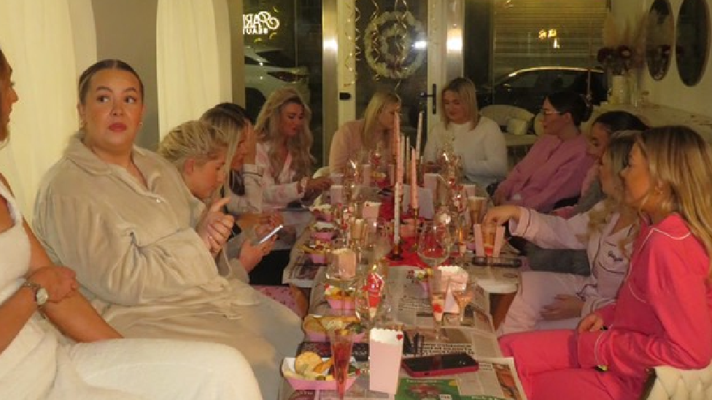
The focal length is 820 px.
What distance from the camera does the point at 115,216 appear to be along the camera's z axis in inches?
101

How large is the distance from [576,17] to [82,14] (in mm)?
6252

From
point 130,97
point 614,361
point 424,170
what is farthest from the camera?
point 424,170

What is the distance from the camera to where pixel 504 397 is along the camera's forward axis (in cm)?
178

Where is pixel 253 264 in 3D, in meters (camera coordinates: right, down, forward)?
(-0.42, 0.26, 3.35)

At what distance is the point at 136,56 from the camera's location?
4.36 m

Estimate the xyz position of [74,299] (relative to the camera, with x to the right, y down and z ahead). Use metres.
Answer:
(-0.76, 0.27, 2.21)

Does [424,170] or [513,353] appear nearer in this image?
[513,353]

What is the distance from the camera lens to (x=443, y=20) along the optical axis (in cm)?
822

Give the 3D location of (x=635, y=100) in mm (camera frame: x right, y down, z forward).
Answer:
(2434, -872, 7164)

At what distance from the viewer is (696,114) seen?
18.7 feet

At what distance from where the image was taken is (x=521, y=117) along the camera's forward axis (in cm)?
873

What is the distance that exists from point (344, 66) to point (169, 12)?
10.1ft

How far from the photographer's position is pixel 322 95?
27.6ft

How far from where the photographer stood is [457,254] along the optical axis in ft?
9.41

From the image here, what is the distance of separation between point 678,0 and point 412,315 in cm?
488

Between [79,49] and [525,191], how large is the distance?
111 inches

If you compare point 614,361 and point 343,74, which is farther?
point 343,74

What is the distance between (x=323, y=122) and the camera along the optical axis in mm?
8469

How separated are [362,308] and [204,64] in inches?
166

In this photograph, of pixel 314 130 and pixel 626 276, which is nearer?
pixel 626 276

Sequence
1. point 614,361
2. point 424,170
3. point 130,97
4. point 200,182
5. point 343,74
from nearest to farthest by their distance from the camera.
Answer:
point 614,361 → point 130,97 → point 200,182 → point 424,170 → point 343,74

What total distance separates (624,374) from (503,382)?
2.07 feet
